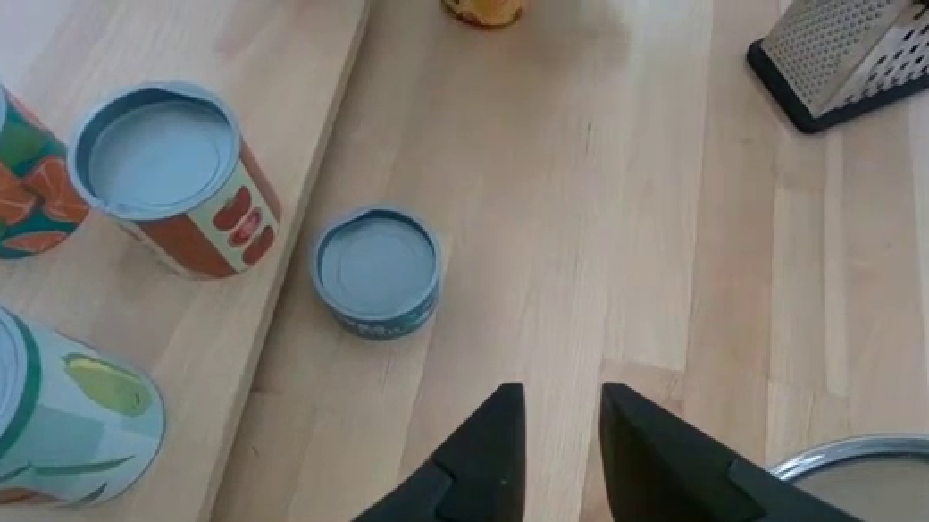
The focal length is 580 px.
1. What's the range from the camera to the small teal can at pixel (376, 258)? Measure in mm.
297 millimeters.
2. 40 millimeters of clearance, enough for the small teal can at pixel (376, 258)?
No.
